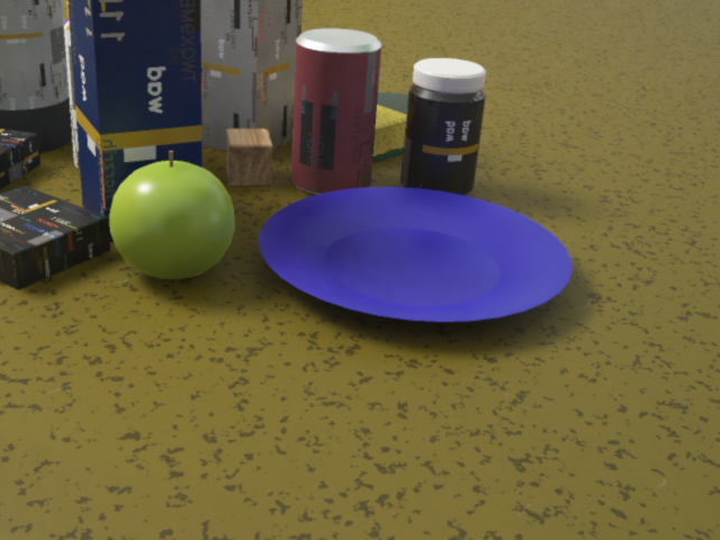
Query: How far is the spot at [74, 185] from where the picture was taken?
Result: 28.5 inches
Query: Compute the depth of the can near [334, 109] in camera coordinates.
Result: 27.4 inches
Query: As seen in the photo, which lies farther from the camera: the plate near [415, 254] or the spot at [429, 23]?
Result: the spot at [429, 23]
Query: Is the spot at [56, 279] farther from the camera than the spot at [556, 433], or is it the other way around?
Result: the spot at [56, 279]
Query: Looking at this photo, what's the depth of the spot at [419, 221]?
Result: 27.0 inches
Query: Is the gap between the camera and the spot at [230, 254] smaller than 60 inches?
Result: yes
